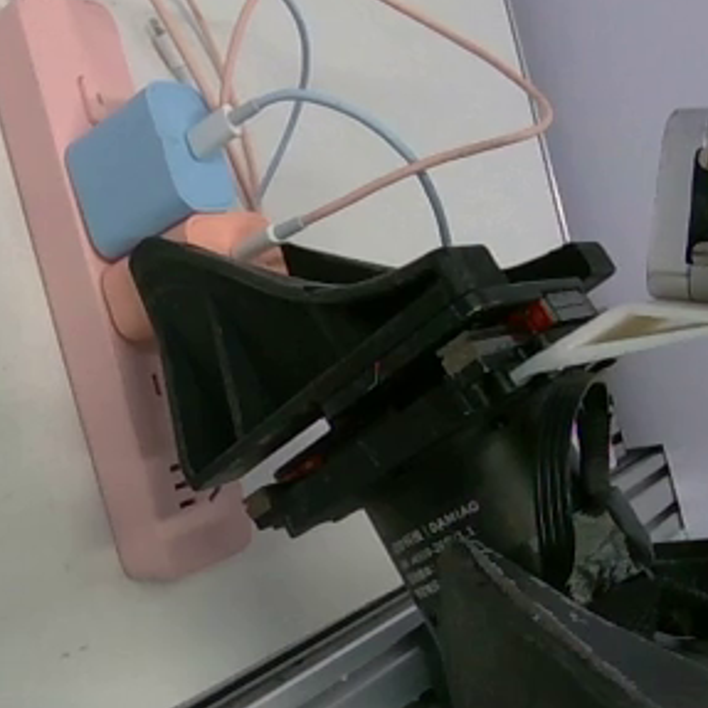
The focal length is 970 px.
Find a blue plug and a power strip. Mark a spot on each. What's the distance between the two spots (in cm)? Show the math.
Blue plug: pixel (136, 173), depth: about 29.3 cm
Power strip: pixel (55, 50), depth: about 31.6 cm
Gap in the image plane: about 5.5 cm
Depth gap = 31.6 - 29.3 = 2.3 cm
Distance = sqrt(gap in the image plane^2 + depth gap^2) = sqrt(5.5^2 + 2.3^2) = 6.0 cm
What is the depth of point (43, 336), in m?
0.328
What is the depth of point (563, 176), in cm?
75.6
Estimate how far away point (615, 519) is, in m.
0.234
